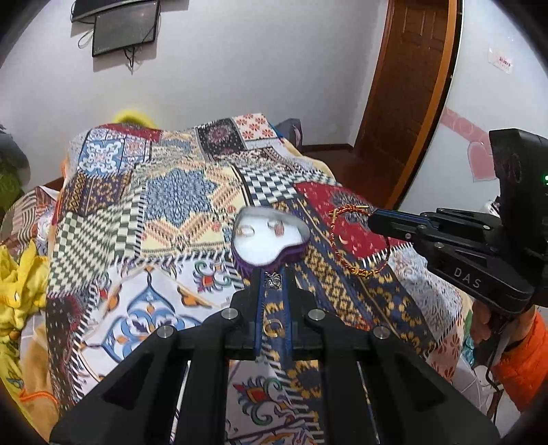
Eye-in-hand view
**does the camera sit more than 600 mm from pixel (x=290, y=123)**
Yes.

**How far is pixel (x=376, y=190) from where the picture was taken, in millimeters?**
~1716 mm.

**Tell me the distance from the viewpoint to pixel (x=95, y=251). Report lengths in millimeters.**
~234 mm.

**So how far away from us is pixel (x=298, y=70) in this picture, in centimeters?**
~132.2 cm.

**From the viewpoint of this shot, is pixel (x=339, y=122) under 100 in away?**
Yes.

